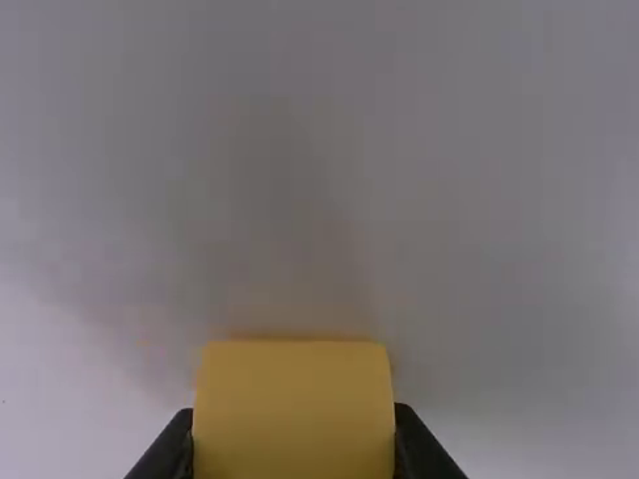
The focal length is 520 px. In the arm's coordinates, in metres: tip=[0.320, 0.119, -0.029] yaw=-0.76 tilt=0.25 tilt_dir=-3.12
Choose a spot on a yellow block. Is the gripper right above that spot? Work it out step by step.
Yellow block: pixel (291, 431)
Spot straight below the gripper: (296, 436)
Gap right in the picture ≈ 0.001 m
Gap up in the picture ≈ 0.012 m
Picture right, in the arm's axes = (cos(yaw), sin(yaw)) = (cos(-0.76), sin(-0.76)) = (0.725, -0.689)
Picture up, in the arm's axes = (-sin(yaw), cos(yaw)) = (0.689, 0.725)
Move = gap right × picture right + gap up × picture up = 0.001 × (0.725, -0.689) + 0.012 × (0.689, 0.725) = (0.009, 0.008) m
New position = tip + move = (0.320, 0.119) + (0.009, 0.008) = (0.329, 0.127) m
Length of the move = √(0.009² + 0.008²) = 0.012 m
Lined up (within 0.02 m)? 0.012 < 0.02, so yes
